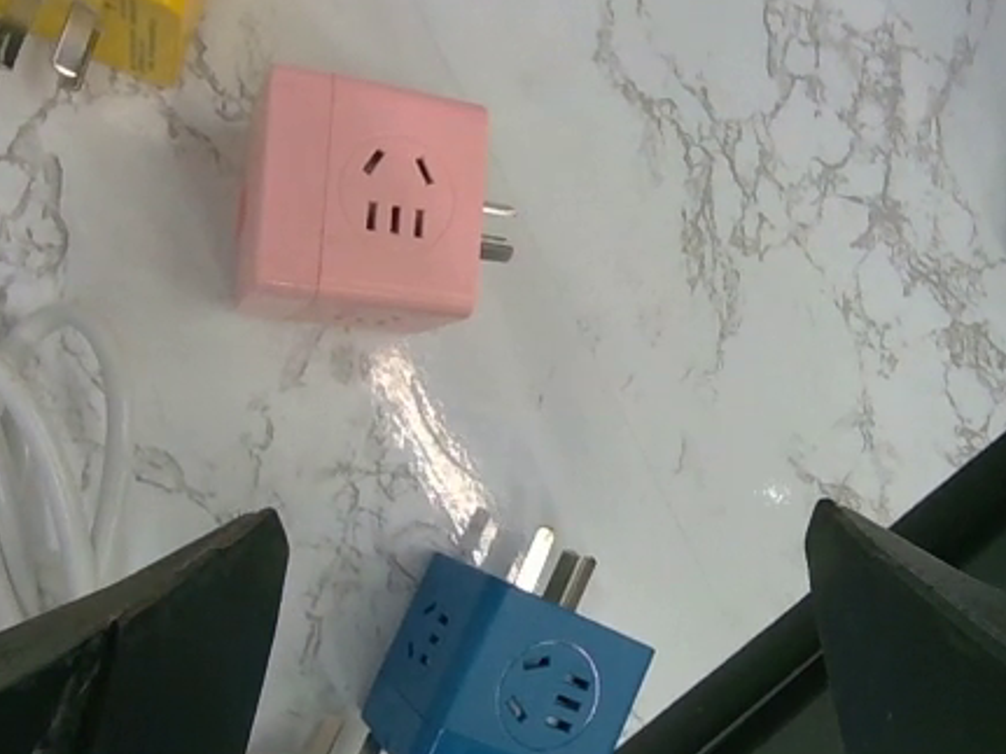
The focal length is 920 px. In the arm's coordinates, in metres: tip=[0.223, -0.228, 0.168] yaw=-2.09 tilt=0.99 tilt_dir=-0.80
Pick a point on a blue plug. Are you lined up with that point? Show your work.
Blue plug: pixel (500, 701)
Where the gripper would land if lowered vertically: (350, 502)
Gap right in the picture ≈ 0.030 m
Gap up in the picture ≈ -0.053 m
Picture right, in the arm's axes = (cos(yaw), sin(yaw)) = (cos(-2.09), sin(-2.09)) = (-0.496, -0.868)
Picture up, in the arm's axes = (-sin(yaw), cos(yaw)) = (0.868, -0.496)
Move = gap right · picture right + gap up · picture up = 0.030 · (-0.496, -0.868) + (-0.053) · (0.868, -0.496) = (-0.061, 0.000) m
Goal = tip + move = (0.223, -0.228) + (-0.061, 0.000) = (0.162, -0.228) m
Length of the move = √((-0.061)² + 0.000²) = 0.061 m
Lined up (within 0.02 m)? 0.061 ≥ 0.02, so no
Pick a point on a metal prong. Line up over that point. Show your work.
Metal prong: pixel (80, 36)
Where the gripper would land if lowered vertically: (350, 502)
Gap right in the picture ≈ -0.079 m
Gap up in the picture ≈ 0.123 m
Picture right, in the arm's axes = (cos(yaw), sin(yaw)) = (cos(-2.09), sin(-2.09)) = (-0.496, -0.868)
Picture up, in the arm's axes = (-sin(yaw), cos(yaw)) = (0.868, -0.496)
Move = gap right · picture right + gap up · picture up = -0.079 · (-0.496, -0.868) + 0.123 · (0.868, -0.496) = (0.146, 0.008) m
Goal = tip + move = (0.223, -0.228) + (0.146, 0.008) = (0.369, -0.220) m
Length of the move = √(0.146² + 0.008²) = 0.146 m
Lined up to begin with (within 0.02 m)? 0.146 ≥ 0.02, so no
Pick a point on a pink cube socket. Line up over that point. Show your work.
Pink cube socket: pixel (360, 218)
Where the gripper would land if lowered vertically: (350, 502)
Gap right in the picture ≈ -0.011 m
Gap up in the picture ≈ 0.076 m
Picture right, in the arm's axes = (cos(yaw), sin(yaw)) = (cos(-2.09), sin(-2.09)) = (-0.496, -0.868)
Picture up, in the arm's axes = (-sin(yaw), cos(yaw)) = (0.868, -0.496)
Move = gap right · picture right + gap up · picture up = -0.011 · (-0.496, -0.868) + 0.076 · (0.868, -0.496) = (0.071, -0.028) m
Goal = tip + move = (0.223, -0.228) + (0.071, -0.028) = (0.294, -0.256) m
Length of the move = √(0.071² + (-0.028)²) = 0.076 m
Lined up to begin with (within 0.02 m)? 0.076 ≥ 0.02, so no
